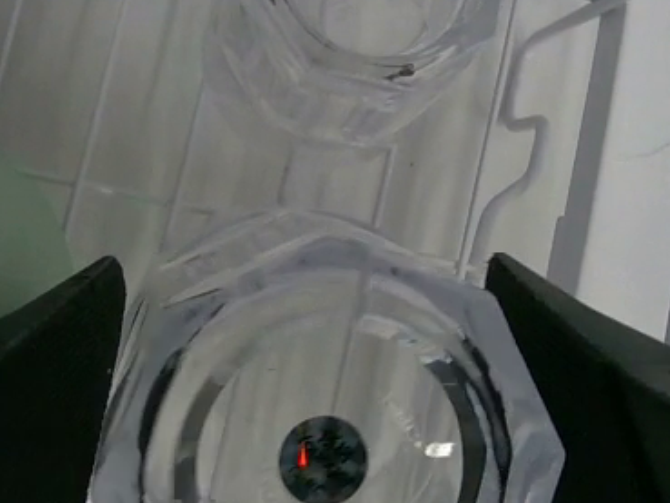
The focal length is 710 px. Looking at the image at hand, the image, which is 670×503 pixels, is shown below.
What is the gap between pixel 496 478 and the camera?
0.103m

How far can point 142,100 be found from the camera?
22.4cm

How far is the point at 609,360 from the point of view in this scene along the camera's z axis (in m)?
0.092

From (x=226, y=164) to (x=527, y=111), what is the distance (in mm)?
107

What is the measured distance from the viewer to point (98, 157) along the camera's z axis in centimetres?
22.2

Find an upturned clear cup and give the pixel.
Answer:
(325, 442)

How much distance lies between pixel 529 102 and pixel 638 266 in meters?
0.070

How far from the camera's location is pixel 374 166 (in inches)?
9.41

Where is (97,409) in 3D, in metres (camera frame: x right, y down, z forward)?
(-0.043, 0.028, 0.130)

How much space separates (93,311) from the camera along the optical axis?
0.128 metres

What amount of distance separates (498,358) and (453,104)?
155mm

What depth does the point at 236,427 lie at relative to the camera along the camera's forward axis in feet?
0.319

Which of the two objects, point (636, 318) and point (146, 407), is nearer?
point (146, 407)

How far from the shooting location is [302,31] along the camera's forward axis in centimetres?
12.1

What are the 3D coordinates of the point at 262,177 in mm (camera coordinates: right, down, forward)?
(-24, -25, 232)

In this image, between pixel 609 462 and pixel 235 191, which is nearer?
pixel 609 462

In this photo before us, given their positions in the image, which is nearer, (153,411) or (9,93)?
(153,411)

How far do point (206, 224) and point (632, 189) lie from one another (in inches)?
5.96
